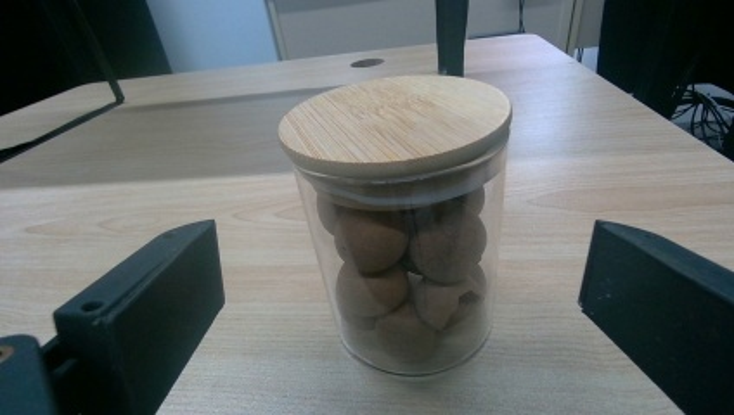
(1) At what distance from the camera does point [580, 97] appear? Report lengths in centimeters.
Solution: Roughly 35.6 centimeters
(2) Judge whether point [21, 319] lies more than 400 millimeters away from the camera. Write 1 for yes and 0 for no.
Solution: 0
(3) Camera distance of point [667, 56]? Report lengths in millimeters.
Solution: Roughly 1190 millimeters
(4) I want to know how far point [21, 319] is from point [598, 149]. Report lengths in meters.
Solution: Roughly 0.373 meters
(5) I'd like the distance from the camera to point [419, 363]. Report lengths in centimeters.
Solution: Roughly 14.0 centimeters
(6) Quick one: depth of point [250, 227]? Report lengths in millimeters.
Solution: Roughly 242 millimeters
